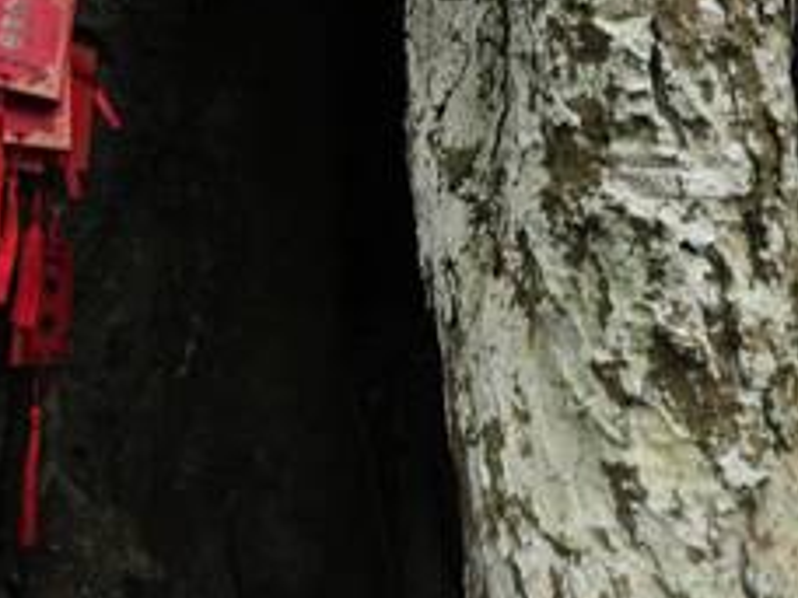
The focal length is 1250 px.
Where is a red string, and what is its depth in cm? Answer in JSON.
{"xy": [33, 477], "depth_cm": 76.6}
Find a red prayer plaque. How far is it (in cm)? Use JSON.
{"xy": [12, 26], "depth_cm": 70.0}
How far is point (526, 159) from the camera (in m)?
0.573
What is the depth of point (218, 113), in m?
0.956
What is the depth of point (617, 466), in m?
0.534
